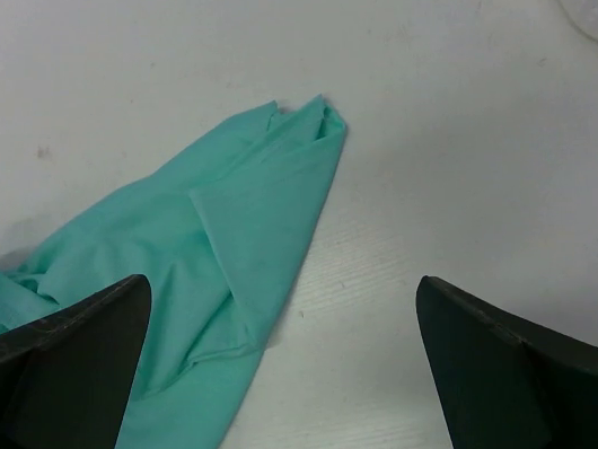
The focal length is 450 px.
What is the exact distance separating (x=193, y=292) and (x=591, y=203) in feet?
0.948

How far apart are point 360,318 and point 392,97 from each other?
0.172 metres

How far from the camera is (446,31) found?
1.142 ft

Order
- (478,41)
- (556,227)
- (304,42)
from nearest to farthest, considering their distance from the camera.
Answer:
(556,227)
(478,41)
(304,42)

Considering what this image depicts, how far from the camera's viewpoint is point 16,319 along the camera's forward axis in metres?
0.354

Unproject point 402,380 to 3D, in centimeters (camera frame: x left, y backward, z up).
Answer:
(-7.2, -31.4, -11.0)

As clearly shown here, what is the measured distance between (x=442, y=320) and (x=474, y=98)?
0.258 meters

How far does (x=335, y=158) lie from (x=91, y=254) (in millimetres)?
213

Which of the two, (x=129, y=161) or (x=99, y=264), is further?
(x=129, y=161)

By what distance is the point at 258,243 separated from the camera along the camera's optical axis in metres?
0.336

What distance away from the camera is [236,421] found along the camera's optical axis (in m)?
0.339

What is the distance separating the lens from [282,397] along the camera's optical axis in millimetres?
333

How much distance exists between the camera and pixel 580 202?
0.305 m

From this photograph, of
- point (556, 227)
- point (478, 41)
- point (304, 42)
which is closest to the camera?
point (556, 227)

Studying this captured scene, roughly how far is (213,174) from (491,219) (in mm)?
211

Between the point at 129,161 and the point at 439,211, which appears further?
the point at 129,161

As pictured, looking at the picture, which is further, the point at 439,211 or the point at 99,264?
the point at 99,264

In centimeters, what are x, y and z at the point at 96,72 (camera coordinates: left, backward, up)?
(20.1, -43.1, 15.1)

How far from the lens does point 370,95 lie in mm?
355

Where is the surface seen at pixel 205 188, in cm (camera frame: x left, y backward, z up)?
(7.3, -34.7, 2.8)

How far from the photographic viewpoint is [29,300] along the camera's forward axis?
0.359m

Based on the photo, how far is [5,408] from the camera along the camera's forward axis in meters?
0.071

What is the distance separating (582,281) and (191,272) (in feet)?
0.899
